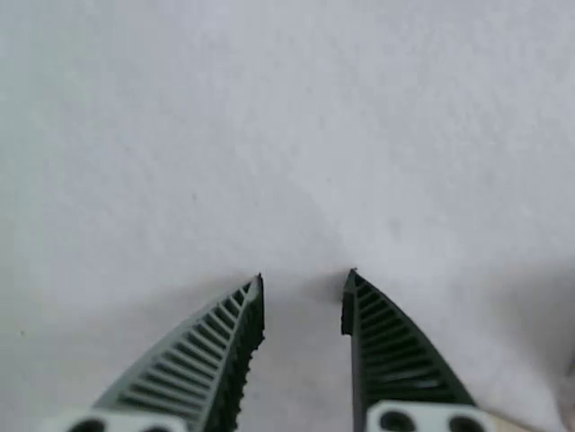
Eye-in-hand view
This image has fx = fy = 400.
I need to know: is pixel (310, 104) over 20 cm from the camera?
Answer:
no
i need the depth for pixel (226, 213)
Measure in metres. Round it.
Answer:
0.13 m
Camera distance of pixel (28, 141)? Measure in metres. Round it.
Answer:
0.12 m
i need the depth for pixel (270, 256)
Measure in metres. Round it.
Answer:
0.13 m
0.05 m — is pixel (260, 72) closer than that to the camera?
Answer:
no
